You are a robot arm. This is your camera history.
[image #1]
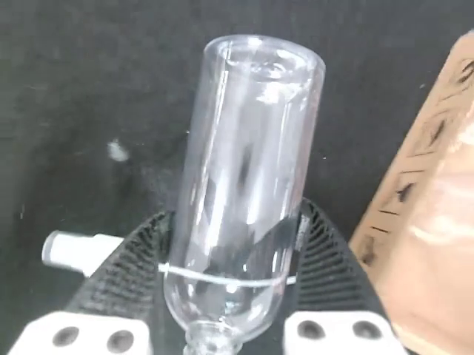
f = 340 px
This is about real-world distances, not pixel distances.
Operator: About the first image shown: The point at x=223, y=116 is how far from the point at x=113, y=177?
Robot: approx. 8.2 centimetres
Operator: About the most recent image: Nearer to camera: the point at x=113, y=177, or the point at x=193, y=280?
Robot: the point at x=193, y=280
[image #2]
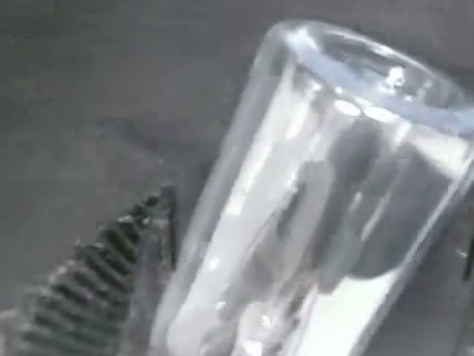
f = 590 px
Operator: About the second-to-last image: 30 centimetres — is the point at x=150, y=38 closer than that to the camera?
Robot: yep
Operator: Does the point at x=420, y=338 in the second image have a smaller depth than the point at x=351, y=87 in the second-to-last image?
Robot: yep
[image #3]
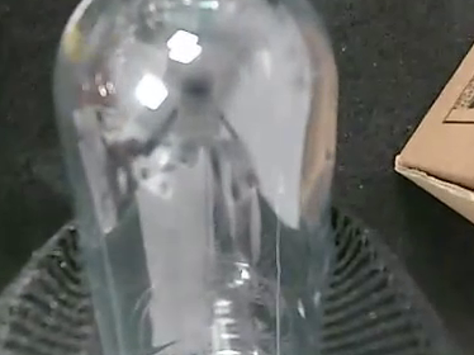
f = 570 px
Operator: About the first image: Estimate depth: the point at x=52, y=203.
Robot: approx. 18.5 centimetres
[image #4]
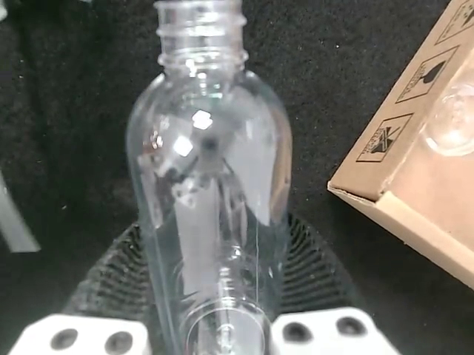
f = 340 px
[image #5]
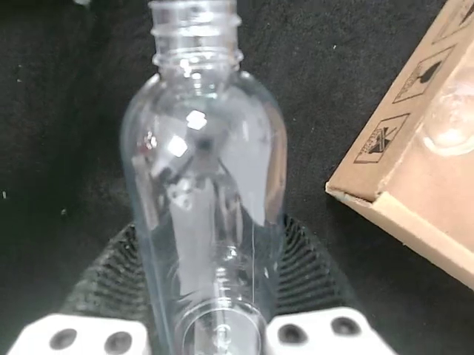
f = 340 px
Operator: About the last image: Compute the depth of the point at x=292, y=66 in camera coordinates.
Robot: approx. 15.4 centimetres
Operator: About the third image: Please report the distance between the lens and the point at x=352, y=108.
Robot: approx. 15.7 centimetres
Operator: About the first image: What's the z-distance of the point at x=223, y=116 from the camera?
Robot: approx. 13.3 centimetres
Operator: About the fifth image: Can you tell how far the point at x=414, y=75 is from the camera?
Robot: approx. 13.9 centimetres
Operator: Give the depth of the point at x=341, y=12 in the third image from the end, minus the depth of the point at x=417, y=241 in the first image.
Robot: -2.4 centimetres
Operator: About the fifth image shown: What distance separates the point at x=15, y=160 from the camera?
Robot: approx. 15.4 centimetres
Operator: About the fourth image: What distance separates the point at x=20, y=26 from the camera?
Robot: approx. 14.9 centimetres
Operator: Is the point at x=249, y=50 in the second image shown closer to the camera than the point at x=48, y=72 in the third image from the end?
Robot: yep
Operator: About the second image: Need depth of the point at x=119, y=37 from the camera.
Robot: approx. 11.4 centimetres
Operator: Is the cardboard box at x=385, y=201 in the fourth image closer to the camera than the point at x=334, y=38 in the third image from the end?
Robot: yep
